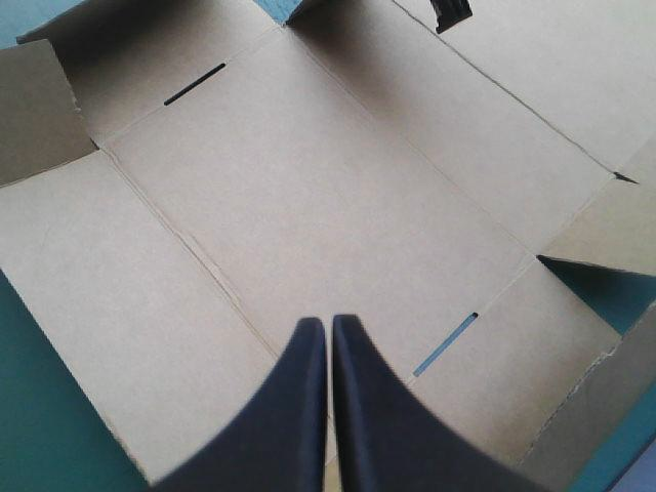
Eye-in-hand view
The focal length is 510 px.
depth at the point at [181, 376]:
32.7cm
farther target (the point at [191, 79], the point at [528, 298]):
the point at [191, 79]
distance from the point at [29, 201] to the point at [442, 446]:
39.4cm
the point at [442, 446]-the point at [409, 338] closer to camera:
the point at [442, 446]
the point at [29, 201] distance to camera:
38.0cm
straight-line distance the point at [181, 376] to the point at [528, 298]:
23.9cm
